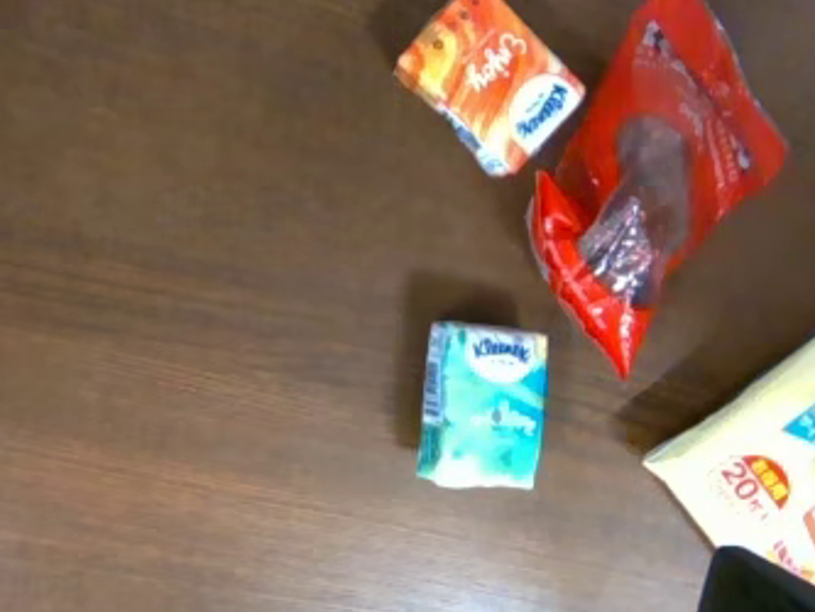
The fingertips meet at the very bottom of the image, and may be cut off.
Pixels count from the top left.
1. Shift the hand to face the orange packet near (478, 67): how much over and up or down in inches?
2.8 inches to the right and 0.6 inches up, then it's aligned.
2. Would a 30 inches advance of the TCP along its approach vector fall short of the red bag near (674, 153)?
No.
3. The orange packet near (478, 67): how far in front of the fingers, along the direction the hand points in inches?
Roughly 11.5 inches.
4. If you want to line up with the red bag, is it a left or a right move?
Pretty sure it's right.
